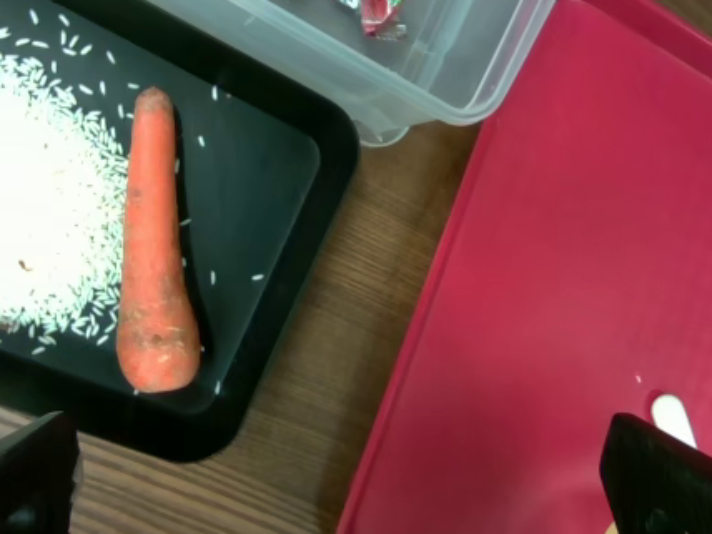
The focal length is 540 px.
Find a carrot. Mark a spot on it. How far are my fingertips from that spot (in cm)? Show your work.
Where the fingertips would meet: pixel (340, 441), depth ≈ 9.5 cm
Carrot: pixel (157, 346), depth ≈ 24.5 cm
Forward = object depth − fingertip depth = 24.5 − 9.5 = 15.0 cm
Right of the fingertips ≈ -8.5 cm
Down from the fingertips ≈ 1.0 cm
Total distance = √(forward² + right² + down²) = √(15.0² + (-8.5)² + 1.0²) = 17.3 cm
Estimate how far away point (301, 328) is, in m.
0.305
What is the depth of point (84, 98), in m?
0.265
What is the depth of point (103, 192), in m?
0.269
